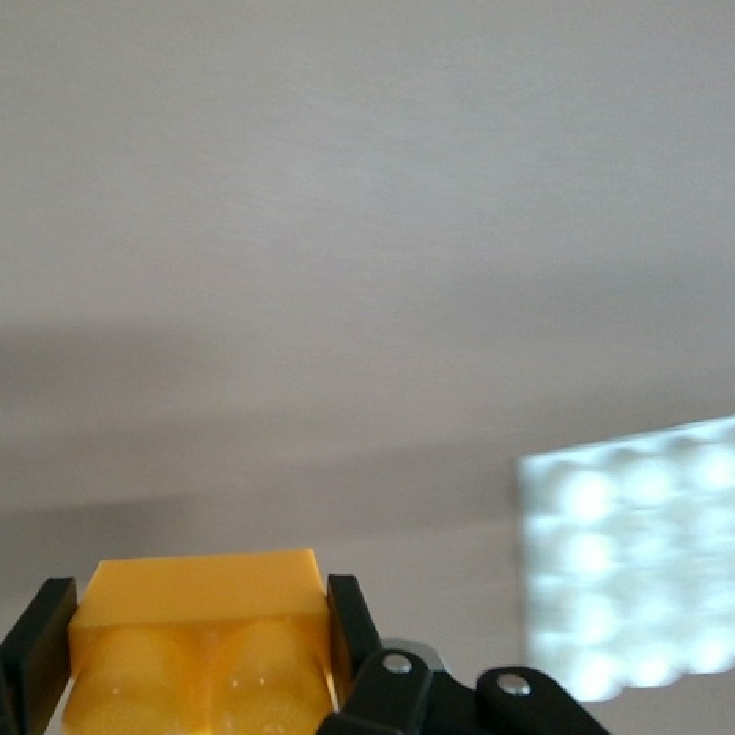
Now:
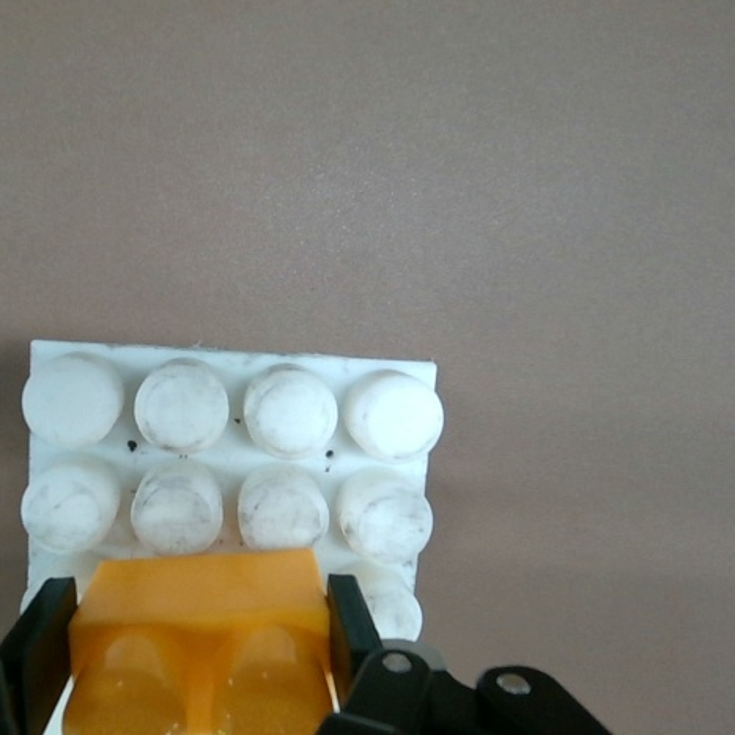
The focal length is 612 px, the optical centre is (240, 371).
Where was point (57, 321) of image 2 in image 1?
[529, 442]
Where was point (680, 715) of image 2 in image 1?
out of view
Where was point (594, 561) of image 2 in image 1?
out of view
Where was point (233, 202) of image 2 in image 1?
[628, 342]
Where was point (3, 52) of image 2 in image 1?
[484, 283]
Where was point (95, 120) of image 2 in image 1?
[542, 312]
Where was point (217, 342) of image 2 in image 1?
[625, 430]
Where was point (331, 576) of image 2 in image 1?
on the gripper
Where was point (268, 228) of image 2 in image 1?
[650, 353]
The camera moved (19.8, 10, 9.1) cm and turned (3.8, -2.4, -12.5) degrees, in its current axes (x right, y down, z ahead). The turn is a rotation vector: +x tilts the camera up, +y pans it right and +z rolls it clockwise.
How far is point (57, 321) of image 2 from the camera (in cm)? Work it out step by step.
In image 1: (529, 442)
Lens distortion: small
Without the rotation = (529, 442) rotated by (-3.8, 2.4, 12.5) degrees = (537, 551)
Shift in x = 537 - 57 = 480 px
Pixels from centre = 537 - 240 = 297 px
Depth = (focal length * move right - pixels from centre * move ahead) / shift = (612 * 19.8 - 297 * 9.1) / 480 = (12117.6 - 2702.7) / 480 = 9414.9 / 480 = 19.6 cm
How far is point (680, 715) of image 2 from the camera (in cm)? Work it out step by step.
In image 1: out of view, so can't triangulate
Estimated depth ~ 22.4 cm
